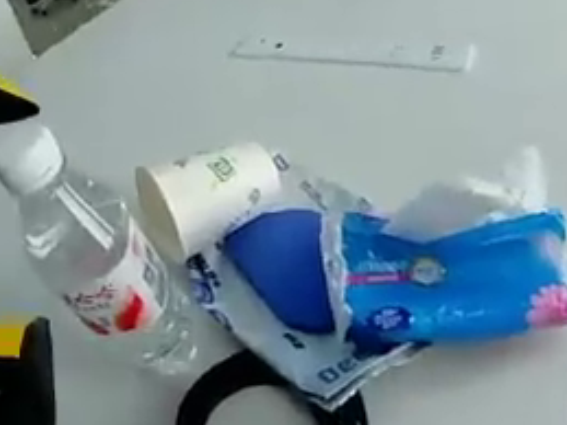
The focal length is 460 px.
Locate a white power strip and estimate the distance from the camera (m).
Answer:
(353, 51), 0.515 m

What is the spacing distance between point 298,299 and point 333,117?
0.711 feet

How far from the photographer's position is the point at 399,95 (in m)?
0.44

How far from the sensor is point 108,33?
753mm

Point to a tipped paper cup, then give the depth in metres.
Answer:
(206, 189), 0.291 metres

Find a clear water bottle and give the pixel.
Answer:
[90,263]

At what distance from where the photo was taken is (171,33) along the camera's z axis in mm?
675

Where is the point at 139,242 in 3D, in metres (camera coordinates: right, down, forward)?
(-0.075, 0.017, 0.233)

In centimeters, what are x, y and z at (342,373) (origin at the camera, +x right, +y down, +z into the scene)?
(2.9, 8.3, 22.6)

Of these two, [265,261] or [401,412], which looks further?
[265,261]

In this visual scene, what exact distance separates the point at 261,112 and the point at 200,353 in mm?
264

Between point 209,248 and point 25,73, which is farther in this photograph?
point 25,73

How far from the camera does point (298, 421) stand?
0.816ft

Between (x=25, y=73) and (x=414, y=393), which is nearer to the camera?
(x=414, y=393)

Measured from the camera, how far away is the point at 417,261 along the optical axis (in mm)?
245

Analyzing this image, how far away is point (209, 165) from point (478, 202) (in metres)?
0.17

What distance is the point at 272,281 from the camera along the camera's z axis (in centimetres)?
29.5

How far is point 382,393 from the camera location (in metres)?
0.25

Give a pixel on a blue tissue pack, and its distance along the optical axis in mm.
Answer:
[452, 283], 234 mm

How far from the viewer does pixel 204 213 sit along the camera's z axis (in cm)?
29.0

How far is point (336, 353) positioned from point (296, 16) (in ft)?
1.69
